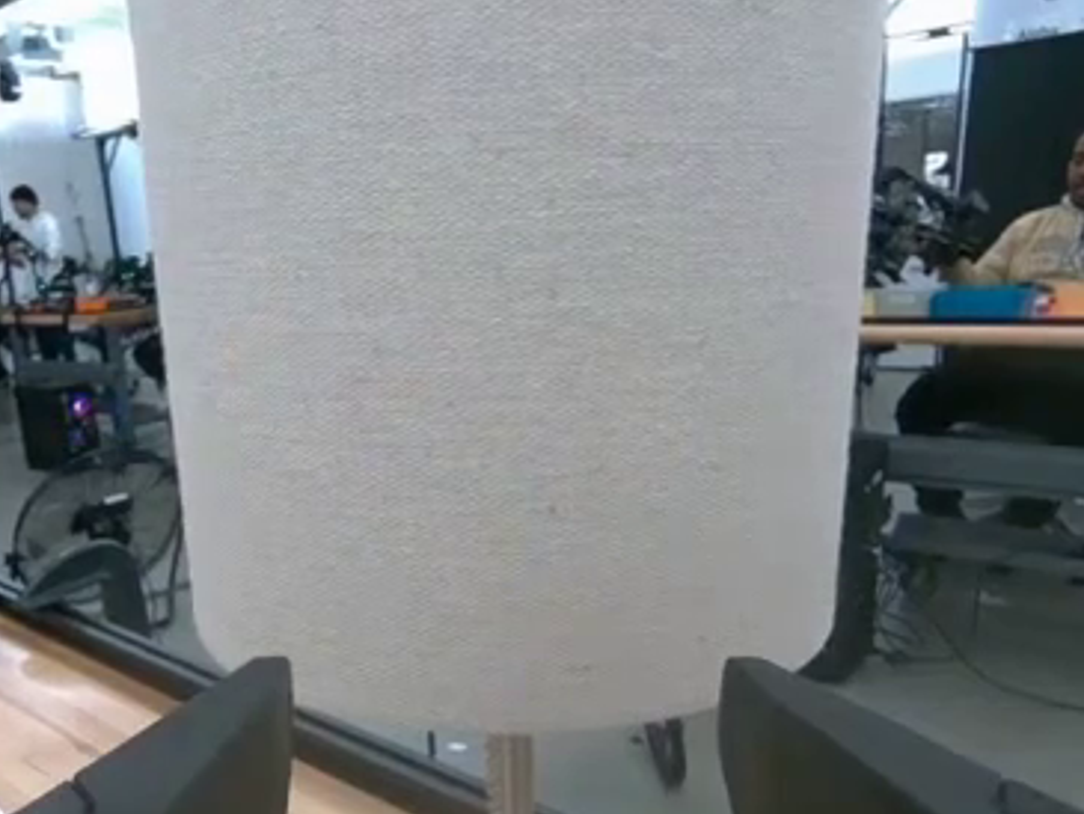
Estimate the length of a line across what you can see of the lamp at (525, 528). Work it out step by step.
Actual size ≈ 13.4 cm
Endpoints: (188, 528), (836, 528)
Apparent size = 836 − 188 = 648 px
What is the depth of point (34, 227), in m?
4.747
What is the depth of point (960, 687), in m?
2.045
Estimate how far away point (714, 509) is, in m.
0.186
